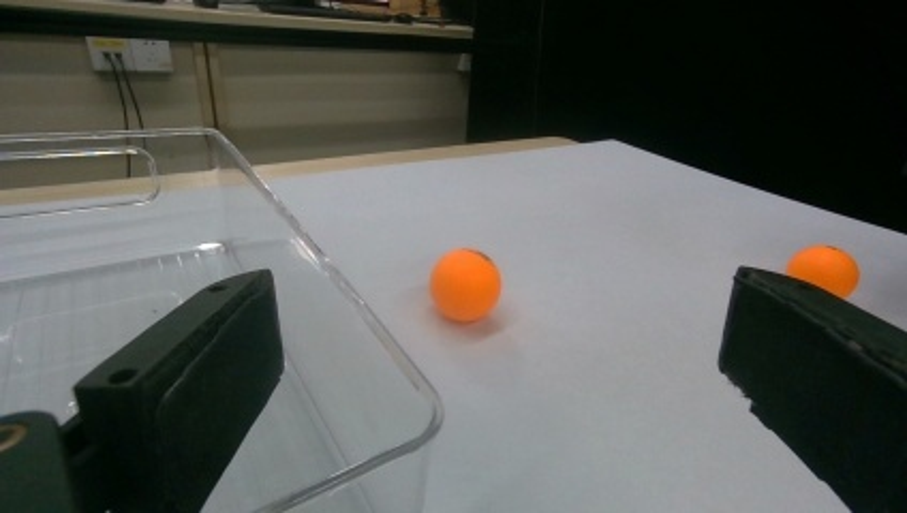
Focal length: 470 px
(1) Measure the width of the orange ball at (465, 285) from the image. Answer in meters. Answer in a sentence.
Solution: For the orange ball at (465, 285), the width is 0.038 m.
